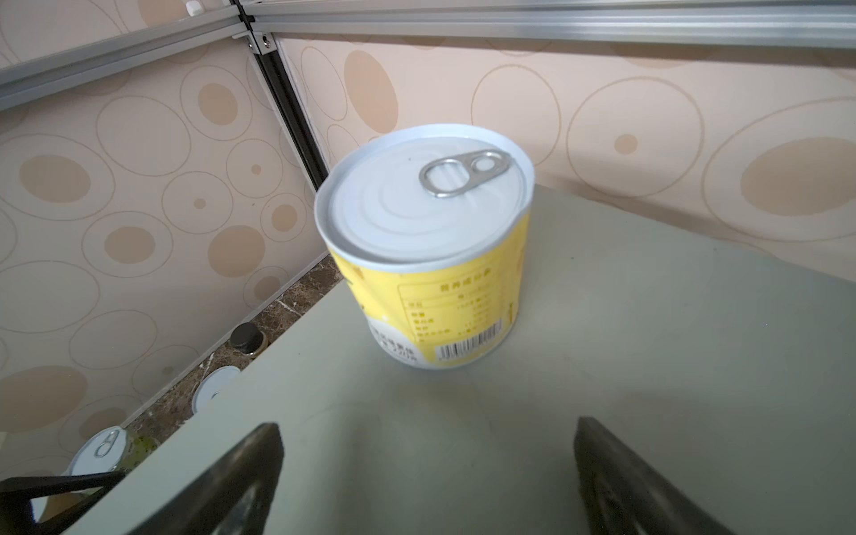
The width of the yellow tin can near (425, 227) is 6.5 cm.
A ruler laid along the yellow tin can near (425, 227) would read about 9.3 cm.
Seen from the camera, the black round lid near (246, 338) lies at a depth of 45.6 cm.
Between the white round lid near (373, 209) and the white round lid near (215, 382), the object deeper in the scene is the white round lid near (215, 382).
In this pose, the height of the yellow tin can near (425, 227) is 6.1 cm.
